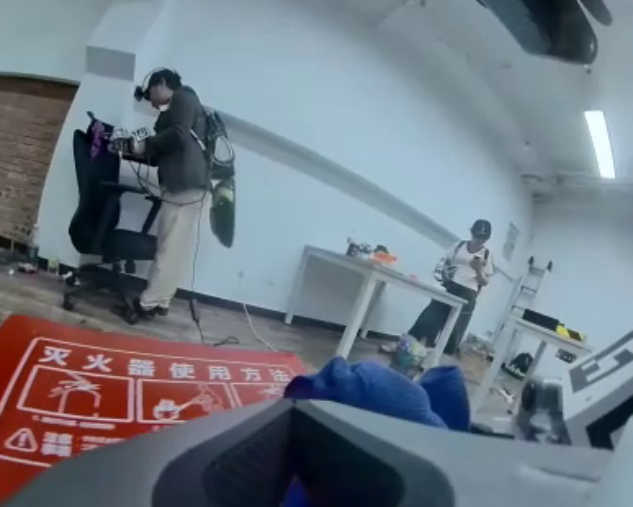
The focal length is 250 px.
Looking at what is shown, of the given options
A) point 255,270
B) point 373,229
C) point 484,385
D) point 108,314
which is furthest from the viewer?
point 373,229

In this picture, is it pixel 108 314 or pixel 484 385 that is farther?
pixel 484 385

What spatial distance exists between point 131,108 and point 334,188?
177.1cm

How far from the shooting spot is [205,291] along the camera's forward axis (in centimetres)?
187.3

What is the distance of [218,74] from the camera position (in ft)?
5.148

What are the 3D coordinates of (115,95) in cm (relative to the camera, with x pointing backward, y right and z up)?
(-127.3, -136.8, 115.8)

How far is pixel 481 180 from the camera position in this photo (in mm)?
2886

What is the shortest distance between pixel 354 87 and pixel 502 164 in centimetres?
254.6

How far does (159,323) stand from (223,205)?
81.0cm

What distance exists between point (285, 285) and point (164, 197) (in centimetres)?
126.6

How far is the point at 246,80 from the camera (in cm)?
166.0

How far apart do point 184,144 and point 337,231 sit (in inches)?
59.29

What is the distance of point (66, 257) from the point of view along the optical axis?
123.7cm

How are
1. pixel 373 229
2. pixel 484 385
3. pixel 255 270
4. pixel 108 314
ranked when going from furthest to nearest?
pixel 373 229
pixel 255 270
pixel 484 385
pixel 108 314

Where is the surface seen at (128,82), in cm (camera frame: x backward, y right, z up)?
(-129.7, -128.7, 125.9)

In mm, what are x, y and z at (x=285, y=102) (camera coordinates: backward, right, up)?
(-1810, -226, 1205)

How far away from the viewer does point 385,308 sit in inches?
103.74

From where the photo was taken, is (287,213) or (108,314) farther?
(287,213)

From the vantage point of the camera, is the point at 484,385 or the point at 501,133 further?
the point at 501,133

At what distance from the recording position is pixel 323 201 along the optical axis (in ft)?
7.216

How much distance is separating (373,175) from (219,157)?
1408mm

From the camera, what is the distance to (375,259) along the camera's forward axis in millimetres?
1463

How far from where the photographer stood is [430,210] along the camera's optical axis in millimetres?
2575
